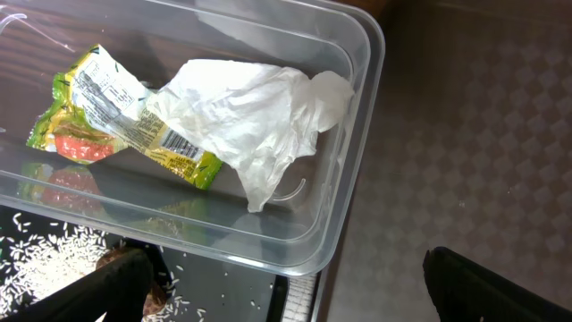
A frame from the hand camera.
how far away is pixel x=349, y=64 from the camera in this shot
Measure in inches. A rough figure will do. 6 inches
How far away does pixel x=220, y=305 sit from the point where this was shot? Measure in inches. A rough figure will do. 9 inches
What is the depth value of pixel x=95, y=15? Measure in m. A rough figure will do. 0.24 metres
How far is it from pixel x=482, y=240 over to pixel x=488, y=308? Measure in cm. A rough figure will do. 19 centimetres
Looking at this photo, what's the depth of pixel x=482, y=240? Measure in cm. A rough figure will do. 23 centimetres
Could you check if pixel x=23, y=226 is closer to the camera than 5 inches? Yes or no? no
